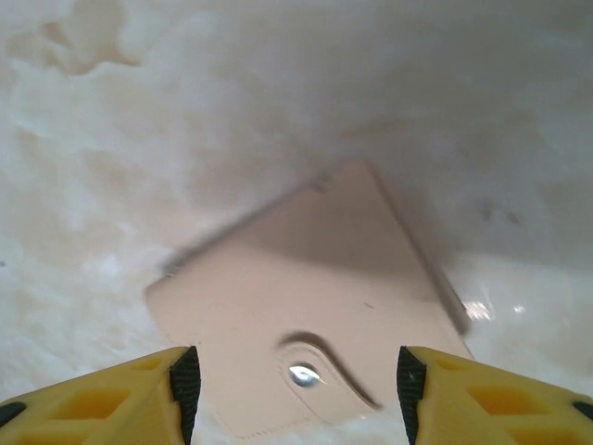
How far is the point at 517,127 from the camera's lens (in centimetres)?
10.8

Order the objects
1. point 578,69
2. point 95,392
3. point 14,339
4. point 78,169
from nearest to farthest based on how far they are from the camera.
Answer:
point 95,392
point 578,69
point 78,169
point 14,339

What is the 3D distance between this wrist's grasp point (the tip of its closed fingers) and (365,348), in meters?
0.053

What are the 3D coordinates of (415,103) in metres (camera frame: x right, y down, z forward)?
(0.037, -0.039, 0.114)

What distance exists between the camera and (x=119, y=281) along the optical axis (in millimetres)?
168

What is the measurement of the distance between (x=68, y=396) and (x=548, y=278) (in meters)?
0.135

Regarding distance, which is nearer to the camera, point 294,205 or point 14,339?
point 294,205

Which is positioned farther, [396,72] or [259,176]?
[259,176]

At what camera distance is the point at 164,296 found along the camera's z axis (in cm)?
14.6

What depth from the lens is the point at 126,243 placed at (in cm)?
16.0

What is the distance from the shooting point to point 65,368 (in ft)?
0.645

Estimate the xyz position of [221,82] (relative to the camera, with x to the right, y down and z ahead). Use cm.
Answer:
(-2.6, -5.1, 12.8)

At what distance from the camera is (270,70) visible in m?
0.123

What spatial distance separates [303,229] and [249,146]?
3.6 cm

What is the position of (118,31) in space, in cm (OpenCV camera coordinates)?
(-6.6, -7.2, 13.3)

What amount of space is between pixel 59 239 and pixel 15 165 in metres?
0.039

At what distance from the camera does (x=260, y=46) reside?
4.78 inches

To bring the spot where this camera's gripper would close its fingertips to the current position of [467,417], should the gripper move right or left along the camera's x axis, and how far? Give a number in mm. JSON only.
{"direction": "right", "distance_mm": 27}

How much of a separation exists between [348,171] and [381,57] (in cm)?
3.7

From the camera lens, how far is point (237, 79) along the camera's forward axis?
0.126 m

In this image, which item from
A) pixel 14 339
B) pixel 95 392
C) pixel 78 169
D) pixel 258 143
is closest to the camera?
pixel 95 392

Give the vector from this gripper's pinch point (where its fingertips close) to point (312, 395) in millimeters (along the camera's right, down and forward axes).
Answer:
(6, 33, 53)

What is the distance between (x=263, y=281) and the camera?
13.9 centimetres

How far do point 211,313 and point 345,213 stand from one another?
2.59 inches

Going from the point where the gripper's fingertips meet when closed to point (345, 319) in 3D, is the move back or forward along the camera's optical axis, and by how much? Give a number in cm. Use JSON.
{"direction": "forward", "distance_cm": 4.4}

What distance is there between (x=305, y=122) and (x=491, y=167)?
61mm

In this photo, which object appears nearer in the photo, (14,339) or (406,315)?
(406,315)
